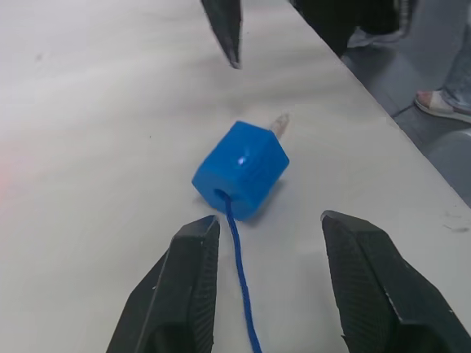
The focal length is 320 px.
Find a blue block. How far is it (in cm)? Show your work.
Location: (244, 167)
Edges: (215, 208), (267, 130)
Apparent size = sqrt((267 - 215)^2 + (208 - 130)^2) = 94 px
Real size: about 3.8 cm
Depth = focal length * real size / apparent size = 320 * 3.8 / 94 = 12.9 cm
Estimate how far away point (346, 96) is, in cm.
17.9
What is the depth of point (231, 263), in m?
0.123
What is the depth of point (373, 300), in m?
0.063
